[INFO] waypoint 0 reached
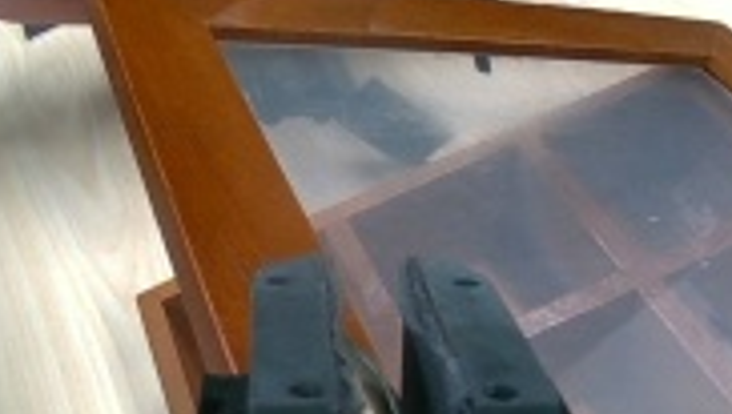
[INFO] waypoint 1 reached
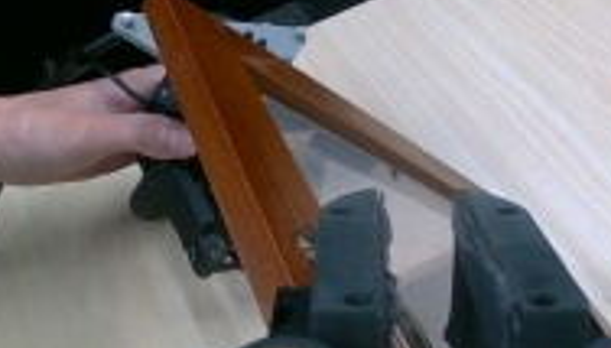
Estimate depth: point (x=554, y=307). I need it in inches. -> Around 2.9 in
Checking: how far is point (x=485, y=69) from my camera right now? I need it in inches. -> Around 18.8 in
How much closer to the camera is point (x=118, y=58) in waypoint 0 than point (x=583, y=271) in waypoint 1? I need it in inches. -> 5.4 in
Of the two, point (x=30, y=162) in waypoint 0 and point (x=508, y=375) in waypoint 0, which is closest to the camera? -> Point (x=508, y=375) in waypoint 0
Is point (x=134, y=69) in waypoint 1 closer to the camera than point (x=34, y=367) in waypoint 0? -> No
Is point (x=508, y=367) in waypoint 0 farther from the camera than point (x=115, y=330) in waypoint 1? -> No
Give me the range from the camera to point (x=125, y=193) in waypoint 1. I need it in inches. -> Around 18.9 in
